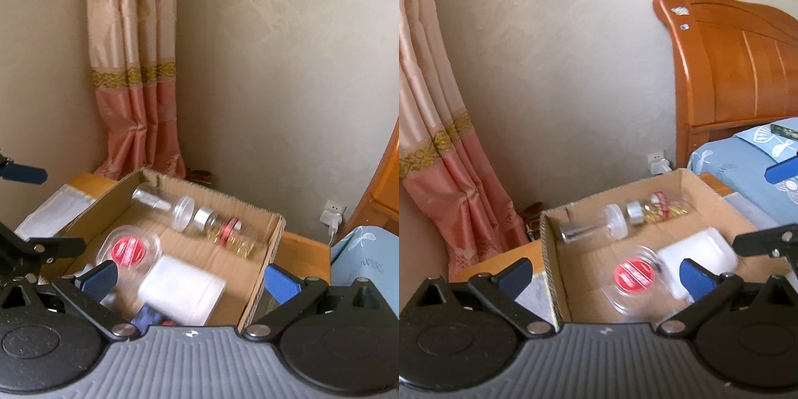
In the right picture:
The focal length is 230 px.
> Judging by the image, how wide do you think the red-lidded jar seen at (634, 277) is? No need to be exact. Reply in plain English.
For the red-lidded jar seen at (634, 277), the width is 6 centimeters.
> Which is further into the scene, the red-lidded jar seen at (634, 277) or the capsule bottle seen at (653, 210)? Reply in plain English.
Between the red-lidded jar seen at (634, 277) and the capsule bottle seen at (653, 210), the greater distance from the camera belongs to the capsule bottle.
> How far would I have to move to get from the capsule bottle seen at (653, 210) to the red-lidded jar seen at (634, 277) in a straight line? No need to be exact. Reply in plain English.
The real-world distance between the capsule bottle seen at (653, 210) and the red-lidded jar seen at (634, 277) is approximately 14 centimeters.
